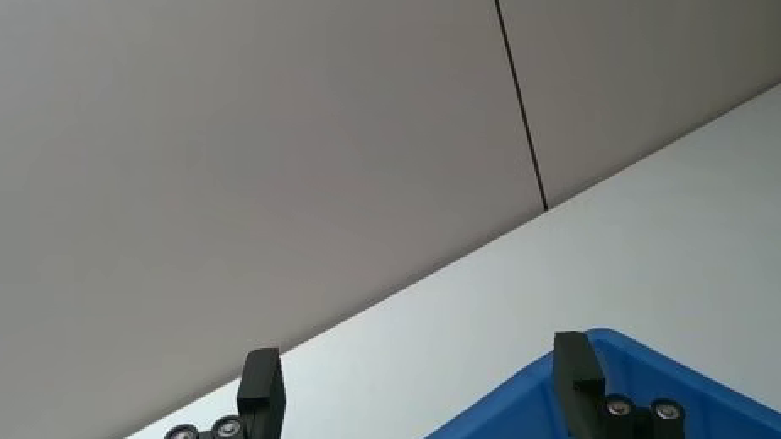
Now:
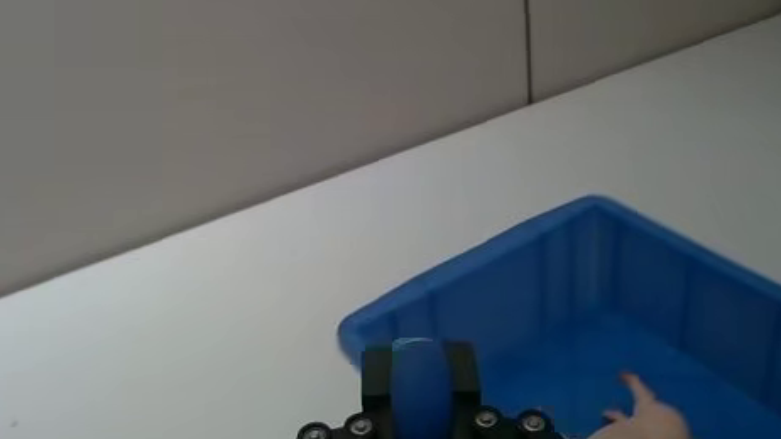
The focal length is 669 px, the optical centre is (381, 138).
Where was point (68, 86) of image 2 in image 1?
[73, 270]
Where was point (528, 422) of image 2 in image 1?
on the gripper
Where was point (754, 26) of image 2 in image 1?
[771, 92]
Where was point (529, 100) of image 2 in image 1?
[544, 205]
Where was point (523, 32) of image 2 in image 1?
[525, 141]
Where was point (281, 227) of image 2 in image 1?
[296, 382]
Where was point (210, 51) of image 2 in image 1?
[208, 213]
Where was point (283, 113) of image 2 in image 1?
[290, 262]
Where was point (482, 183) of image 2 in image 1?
[498, 308]
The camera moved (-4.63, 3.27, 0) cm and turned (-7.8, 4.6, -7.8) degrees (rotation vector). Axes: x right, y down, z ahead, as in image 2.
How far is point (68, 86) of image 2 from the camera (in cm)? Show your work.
Same point in image 1: (73, 270)
Lens distortion: small
Without the rotation = (73, 270) rotated by (7.8, -4.6, 7.8) degrees = (1, 133)
Shift in x = 1 - 68 = -67 px
Pixels from centre = 1 - 381 = -380 px
Depth = (focal length × move right - pixels from centre × move ahead) / shift = (669 × (-4.63) - (-380) × 0) / (-67) = (-3097.47 - 0) / (-67) = -3097.47 / (-67) = 46.2 cm
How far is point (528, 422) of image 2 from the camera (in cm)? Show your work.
Same point in image 1: it moves with the camera, so can't triangulate
Estimated depth ≈ 14.4 cm
